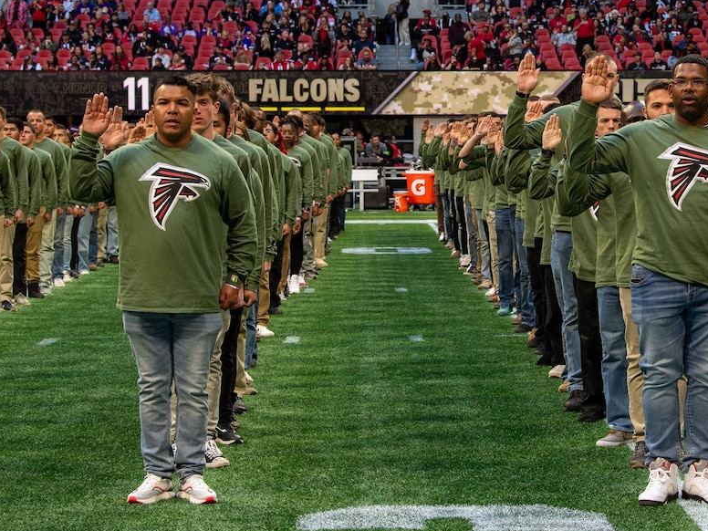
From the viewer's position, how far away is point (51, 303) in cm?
1527

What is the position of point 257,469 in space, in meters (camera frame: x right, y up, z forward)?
(-0.49, -1.03, 7.12)

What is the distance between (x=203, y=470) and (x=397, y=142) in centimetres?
3185

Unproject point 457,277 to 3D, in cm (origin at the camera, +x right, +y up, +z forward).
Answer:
(131, -16, 1783)

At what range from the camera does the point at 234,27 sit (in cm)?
3859

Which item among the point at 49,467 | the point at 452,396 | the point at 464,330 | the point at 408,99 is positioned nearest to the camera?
the point at 49,467

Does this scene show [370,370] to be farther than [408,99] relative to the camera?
No

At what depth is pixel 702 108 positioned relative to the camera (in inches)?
237

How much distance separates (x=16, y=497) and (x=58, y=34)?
111 ft

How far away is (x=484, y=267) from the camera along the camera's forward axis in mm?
16186

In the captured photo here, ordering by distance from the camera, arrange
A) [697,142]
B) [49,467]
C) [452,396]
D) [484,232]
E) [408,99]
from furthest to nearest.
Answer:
1. [408,99]
2. [484,232]
3. [452,396]
4. [49,467]
5. [697,142]

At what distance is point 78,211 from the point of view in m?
17.2

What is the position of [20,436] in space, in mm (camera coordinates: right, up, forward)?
(-1904, -977, 8079)

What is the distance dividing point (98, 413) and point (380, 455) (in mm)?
2195

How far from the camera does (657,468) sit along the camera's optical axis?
620 centimetres

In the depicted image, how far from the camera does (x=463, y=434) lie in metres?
7.95

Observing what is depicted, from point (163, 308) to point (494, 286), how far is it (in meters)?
9.43

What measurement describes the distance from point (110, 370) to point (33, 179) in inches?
197

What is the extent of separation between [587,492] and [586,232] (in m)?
2.10

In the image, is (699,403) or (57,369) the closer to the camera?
(699,403)

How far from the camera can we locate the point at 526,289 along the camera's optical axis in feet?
40.8

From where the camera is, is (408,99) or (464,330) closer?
(464,330)

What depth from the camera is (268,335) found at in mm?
12423
